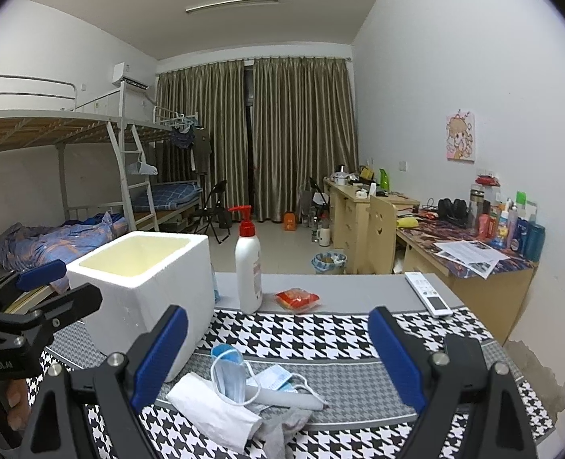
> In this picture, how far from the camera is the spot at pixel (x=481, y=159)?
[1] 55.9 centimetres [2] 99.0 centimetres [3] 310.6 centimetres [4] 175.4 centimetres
2
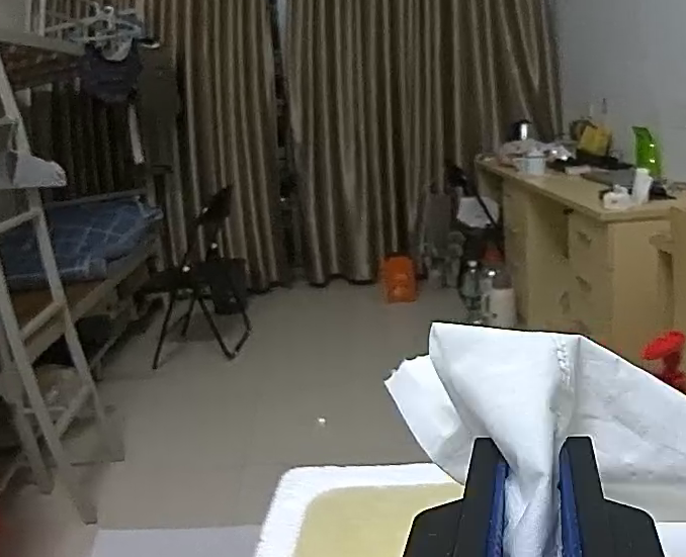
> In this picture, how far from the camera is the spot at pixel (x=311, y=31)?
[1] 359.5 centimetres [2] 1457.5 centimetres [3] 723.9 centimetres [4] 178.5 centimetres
1
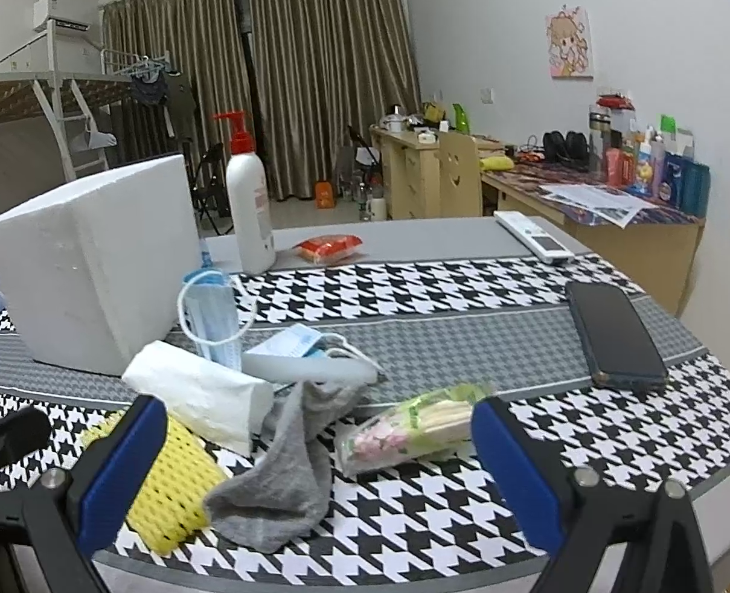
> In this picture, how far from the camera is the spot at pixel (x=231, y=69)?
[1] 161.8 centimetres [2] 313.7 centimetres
2
